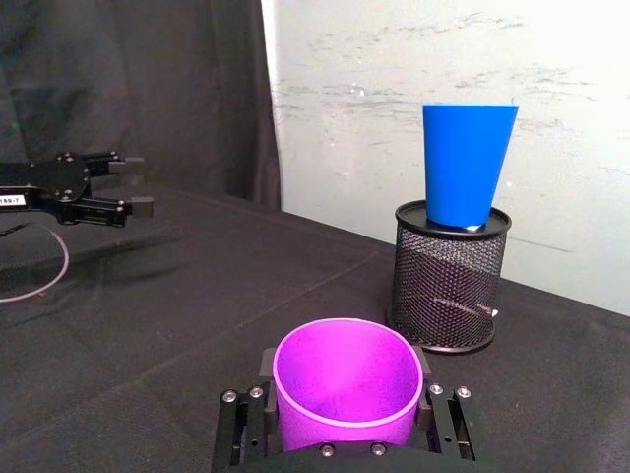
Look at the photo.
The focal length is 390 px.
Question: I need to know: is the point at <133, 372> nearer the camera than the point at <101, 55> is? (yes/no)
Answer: yes

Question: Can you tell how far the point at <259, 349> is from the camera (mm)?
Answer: 303 millimetres

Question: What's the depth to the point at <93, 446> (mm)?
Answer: 219 millimetres

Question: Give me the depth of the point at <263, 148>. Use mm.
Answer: 1034 millimetres

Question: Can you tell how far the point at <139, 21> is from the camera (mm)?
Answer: 757 millimetres

